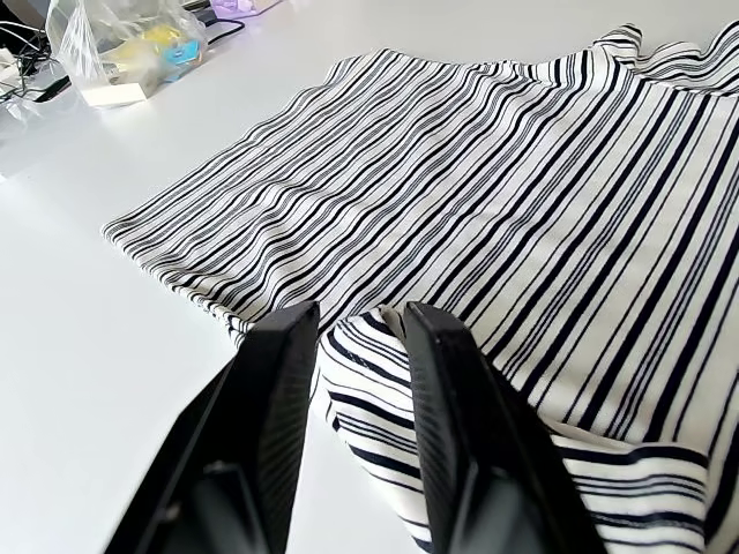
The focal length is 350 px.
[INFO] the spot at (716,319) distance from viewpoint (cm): 15
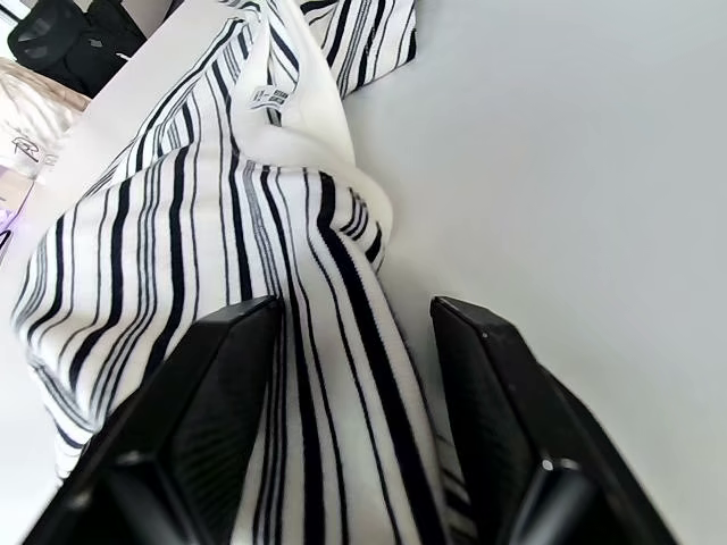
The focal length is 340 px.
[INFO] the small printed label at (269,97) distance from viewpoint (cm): 16
